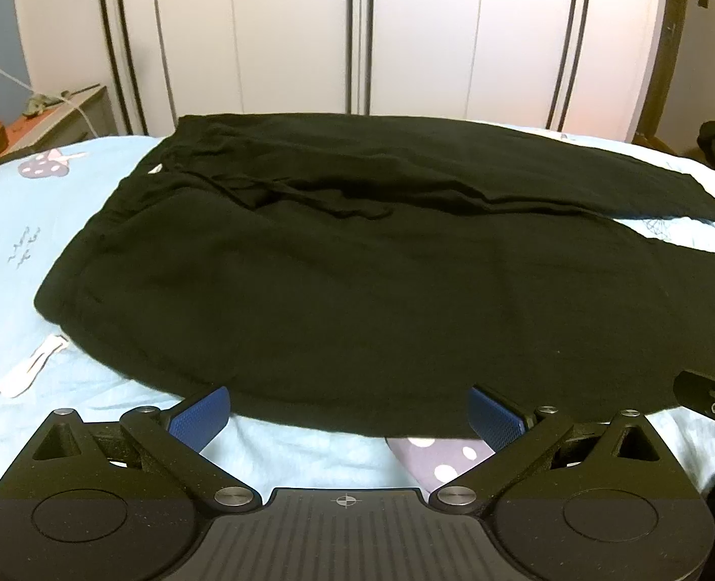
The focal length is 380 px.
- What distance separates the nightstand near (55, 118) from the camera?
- 26.9 in
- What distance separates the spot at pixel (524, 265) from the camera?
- 11.5 in
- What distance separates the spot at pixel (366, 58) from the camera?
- 40.8 in
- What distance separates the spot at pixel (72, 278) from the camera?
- 11.2 in
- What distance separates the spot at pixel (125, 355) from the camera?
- 9.3 in
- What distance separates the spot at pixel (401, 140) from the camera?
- 17.4 in
